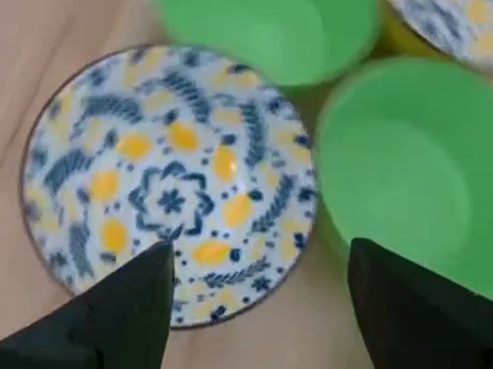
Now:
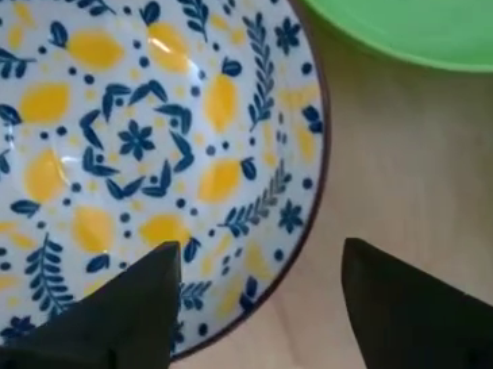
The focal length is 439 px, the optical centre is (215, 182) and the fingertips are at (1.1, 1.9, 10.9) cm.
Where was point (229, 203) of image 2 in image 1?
[212, 268]
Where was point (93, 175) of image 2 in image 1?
[131, 205]
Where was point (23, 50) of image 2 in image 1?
[145, 112]
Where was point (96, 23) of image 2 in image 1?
[194, 125]
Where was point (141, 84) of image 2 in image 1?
[194, 172]
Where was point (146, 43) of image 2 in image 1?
[213, 153]
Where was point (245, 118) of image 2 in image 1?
[247, 226]
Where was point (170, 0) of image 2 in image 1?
[244, 141]
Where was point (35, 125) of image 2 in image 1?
[119, 154]
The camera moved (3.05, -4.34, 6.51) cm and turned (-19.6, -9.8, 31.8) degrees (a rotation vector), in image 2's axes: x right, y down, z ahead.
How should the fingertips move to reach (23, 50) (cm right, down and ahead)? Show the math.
Match in image 1: (145, 112)
Lens distortion: small
With the camera's turn undone = (145, 112) rotated by (19.6, 9.8, -31.8) degrees = (142, -13)
Shift in x = 142 - 23 = 119 px
Pixels from centre = 142 - 215 = -73 px
Depth = (focal length * move right - pixels from centre * move ahead) / shift = (439 * 3.05 - (-73) * 6.51) / 119 = (1338.95 - (-475.23)) / 119 = 1814.18 / 119 = 15.2 cm
Right of the camera = (x - centre x) * depth / focal length = (23 - 215) * 15.2 / 439 = -6.6 cm
Down from the camera = (y - centre y) * depth / focal length = (50 - 182) * 15.2 / 439 = -4.6 cm
Offset = (right, down, depth) - fingertips = (-6.6, -4.6, 15.2) - (1.1, 1.9, 10.9) = (-7.7, -6.5, 4.3) cm
Between the fingers? no
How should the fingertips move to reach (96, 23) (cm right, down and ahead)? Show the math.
Match in image 1: (194, 125)
Lens distortion: small
With the camera's turn undone = (194, 125) rotated by (19.6, 9.8, -31.8) degrees = (194, -32)
Shift in x = 194 - 96 = 98 px
Pixels from centre = 194 - 215 = -21 px
Depth = (focal length * move right - pixels from centre * move ahead) / shift = (439 * 3.05 - (-21) * 6.51) / 98 = (1338.95 - (-136.71)) / 98 = 1475.66 / 98 = 15.1 cm
Right of the camera = (x - centre x) * depth / focal length = (96 - 215) * 15.1 / 439 = -4.1 cm
Down from the camera = (y - centre y) * depth / focal length = (23 - 182) * 15.1 / 439 = -5.5 cm
Offset = (right, down, depth) - fingertips = (-4.1, -5.5, 15.1) - (1.1, 1.9, 10.9) = (-5.2, -7.4, 4.2) cm
Between the fingers? no
